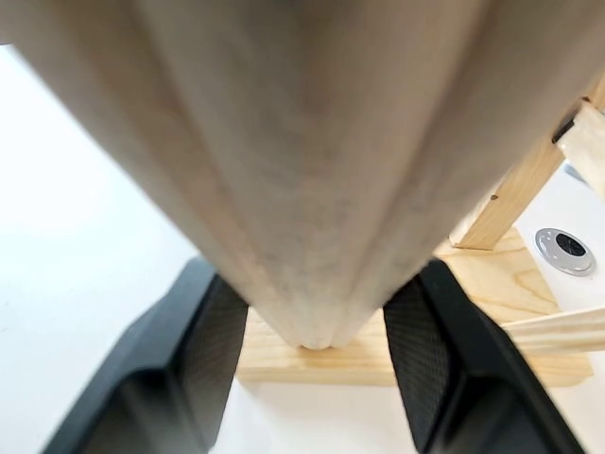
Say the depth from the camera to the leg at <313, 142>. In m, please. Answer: The depth is 0.041 metres.
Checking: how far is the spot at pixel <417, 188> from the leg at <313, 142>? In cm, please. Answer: 2.0 centimetres or so.
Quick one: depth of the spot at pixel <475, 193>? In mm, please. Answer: Maybe 48 millimetres.
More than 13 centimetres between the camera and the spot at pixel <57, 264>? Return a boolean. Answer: True
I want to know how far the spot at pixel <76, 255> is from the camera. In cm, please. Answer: Approximately 22.9 centimetres.
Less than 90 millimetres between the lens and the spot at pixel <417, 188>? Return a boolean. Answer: True
